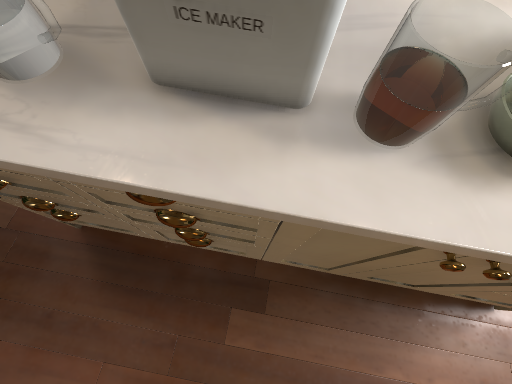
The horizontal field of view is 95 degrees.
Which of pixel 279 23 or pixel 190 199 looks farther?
pixel 190 199

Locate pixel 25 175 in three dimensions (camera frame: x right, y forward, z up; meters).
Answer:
(-0.439, 0.450, 0.031)

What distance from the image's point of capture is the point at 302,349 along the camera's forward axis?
986 mm

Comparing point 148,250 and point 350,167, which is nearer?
point 350,167

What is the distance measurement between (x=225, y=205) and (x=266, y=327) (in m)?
0.94

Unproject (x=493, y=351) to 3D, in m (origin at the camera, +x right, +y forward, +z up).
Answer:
(1.019, 1.012, -0.684)

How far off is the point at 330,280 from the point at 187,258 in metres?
0.67

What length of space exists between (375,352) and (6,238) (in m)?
1.74

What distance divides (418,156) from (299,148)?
0.481 feet

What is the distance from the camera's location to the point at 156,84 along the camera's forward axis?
31.5 cm

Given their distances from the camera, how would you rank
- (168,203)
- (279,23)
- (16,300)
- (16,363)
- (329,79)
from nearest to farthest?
(279,23) → (329,79) → (168,203) → (16,363) → (16,300)

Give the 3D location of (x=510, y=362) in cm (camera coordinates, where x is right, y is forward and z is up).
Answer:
(107.8, 99.9, -72.2)

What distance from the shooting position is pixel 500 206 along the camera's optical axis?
268 millimetres

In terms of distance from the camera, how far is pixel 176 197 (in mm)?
270

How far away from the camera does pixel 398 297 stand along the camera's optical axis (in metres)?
1.08

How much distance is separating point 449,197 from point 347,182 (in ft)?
0.38

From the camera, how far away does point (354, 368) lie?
96.8cm

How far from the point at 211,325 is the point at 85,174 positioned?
0.95m

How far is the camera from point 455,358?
3.269 ft

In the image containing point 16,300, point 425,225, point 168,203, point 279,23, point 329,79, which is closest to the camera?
point 279,23

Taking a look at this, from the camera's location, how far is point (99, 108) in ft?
0.97

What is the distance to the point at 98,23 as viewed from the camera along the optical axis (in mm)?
356

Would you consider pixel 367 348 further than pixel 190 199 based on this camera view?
Yes
